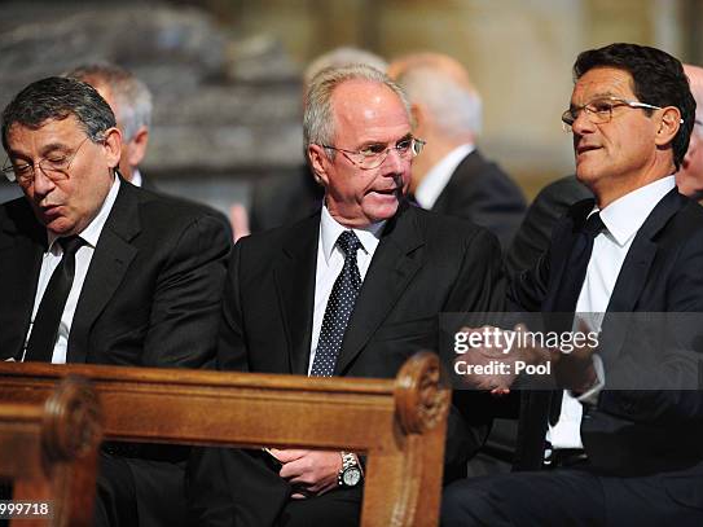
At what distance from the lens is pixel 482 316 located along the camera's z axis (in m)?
7.76

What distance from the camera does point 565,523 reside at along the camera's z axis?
268 inches

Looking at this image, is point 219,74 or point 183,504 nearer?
point 183,504

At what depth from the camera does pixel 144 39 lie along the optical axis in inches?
597

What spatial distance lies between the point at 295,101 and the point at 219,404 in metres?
9.22

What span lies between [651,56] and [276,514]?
1.59m

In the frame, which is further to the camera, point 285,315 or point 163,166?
point 163,166

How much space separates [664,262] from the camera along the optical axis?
7.05 m

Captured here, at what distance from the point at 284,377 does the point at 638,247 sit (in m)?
1.29

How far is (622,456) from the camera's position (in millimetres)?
6873

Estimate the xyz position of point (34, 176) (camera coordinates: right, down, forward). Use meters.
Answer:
(-0.93, -0.25, 8.10)

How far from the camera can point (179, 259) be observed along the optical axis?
27.2 ft

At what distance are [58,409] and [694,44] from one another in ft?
36.3

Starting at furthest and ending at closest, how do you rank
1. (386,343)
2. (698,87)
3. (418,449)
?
(698,87), (386,343), (418,449)

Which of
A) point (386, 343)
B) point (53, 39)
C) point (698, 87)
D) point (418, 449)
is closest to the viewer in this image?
point (418, 449)

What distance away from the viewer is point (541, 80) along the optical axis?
16.2m

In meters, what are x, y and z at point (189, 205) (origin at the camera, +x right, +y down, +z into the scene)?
(-0.52, -0.19, 8.84)

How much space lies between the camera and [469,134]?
12.5 meters

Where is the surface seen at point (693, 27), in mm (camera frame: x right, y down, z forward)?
(1973, -1360, 15942)

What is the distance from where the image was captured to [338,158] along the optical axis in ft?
26.4

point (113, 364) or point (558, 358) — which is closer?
point (558, 358)

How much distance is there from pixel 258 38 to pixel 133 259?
8127 mm

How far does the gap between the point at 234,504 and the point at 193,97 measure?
7.97m
